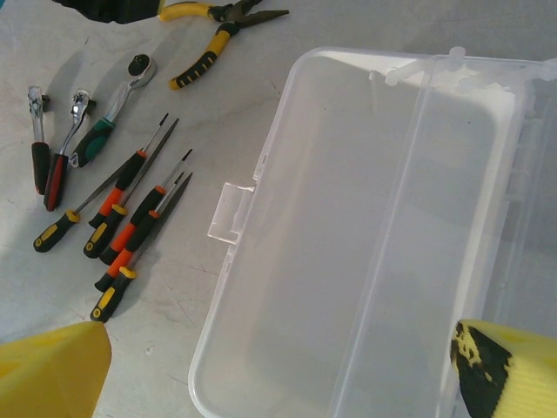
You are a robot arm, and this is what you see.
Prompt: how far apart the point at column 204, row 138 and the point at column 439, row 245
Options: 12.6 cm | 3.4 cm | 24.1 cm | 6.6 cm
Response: 24.1 cm

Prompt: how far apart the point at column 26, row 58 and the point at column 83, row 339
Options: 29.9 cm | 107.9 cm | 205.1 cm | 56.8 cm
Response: 56.8 cm

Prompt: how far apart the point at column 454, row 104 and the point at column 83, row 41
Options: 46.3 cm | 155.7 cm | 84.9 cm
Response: 46.3 cm

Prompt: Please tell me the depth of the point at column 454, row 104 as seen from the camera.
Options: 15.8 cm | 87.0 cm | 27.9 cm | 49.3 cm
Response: 27.9 cm

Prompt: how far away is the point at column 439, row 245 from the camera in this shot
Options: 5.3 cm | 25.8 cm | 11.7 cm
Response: 25.8 cm

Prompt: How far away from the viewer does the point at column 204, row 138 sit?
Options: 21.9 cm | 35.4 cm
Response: 35.4 cm

